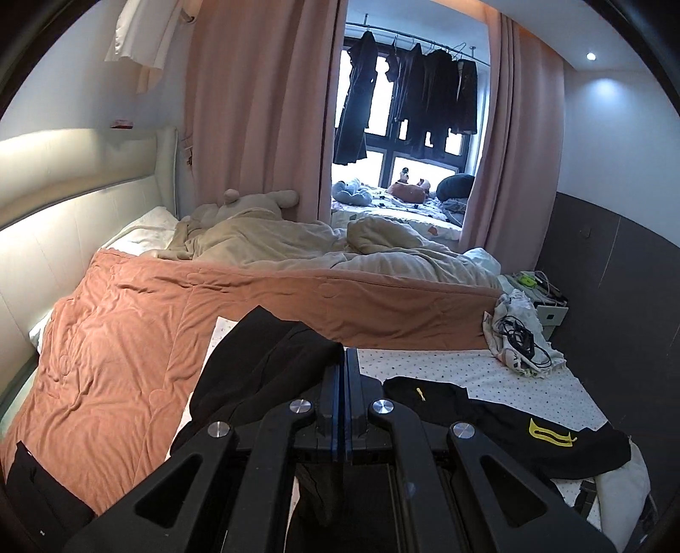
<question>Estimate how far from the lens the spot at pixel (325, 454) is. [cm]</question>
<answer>6.3 centimetres</answer>
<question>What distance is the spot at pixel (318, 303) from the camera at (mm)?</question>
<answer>725 millimetres</answer>
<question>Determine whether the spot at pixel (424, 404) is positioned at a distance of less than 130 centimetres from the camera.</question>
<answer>yes</answer>
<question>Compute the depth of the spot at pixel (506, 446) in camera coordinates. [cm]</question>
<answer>41.4 centimetres</answer>
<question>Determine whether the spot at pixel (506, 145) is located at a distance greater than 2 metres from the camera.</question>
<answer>no</answer>
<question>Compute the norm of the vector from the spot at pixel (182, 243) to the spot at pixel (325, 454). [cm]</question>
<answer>112.3 centimetres</answer>
